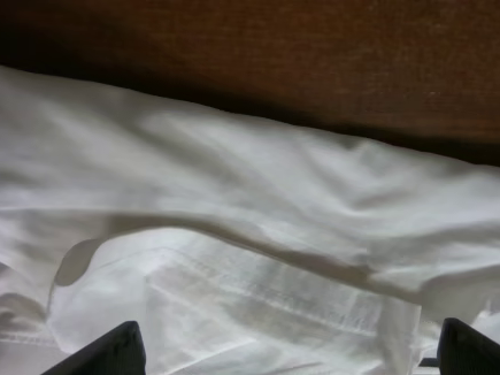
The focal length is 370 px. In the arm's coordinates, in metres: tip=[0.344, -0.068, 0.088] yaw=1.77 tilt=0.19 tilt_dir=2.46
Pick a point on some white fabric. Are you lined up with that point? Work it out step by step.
White fabric: pixel (289, 243)
Going straight down, the gripper lands at: (265, 217)
Error right in the picture: about 0.012 m
Error up in the picture: about -0.015 m
Picture right, in the arm's axes = (cos(yaw), sin(yaw)) = (cos(1.77), sin(1.77)) = (-0.198, 0.980)
Picture up, in the arm's axes = (-sin(yaw), cos(yaw)) = (-0.980, -0.198)
Move = error right * picture right + error up * picture up = 0.012 * (-0.198, 0.980) + (-0.015) * (-0.980, -0.198) = (0.012, 0.015) m
Target = tip + move = (0.344, -0.068) + (0.012, 0.015) = (0.356, -0.053) m
Distance to move = sqrt(0.012^2 + 0.015^2) = 0.019 m
Lined up (within 0.02 m)? 0.019 < 0.02, so yes
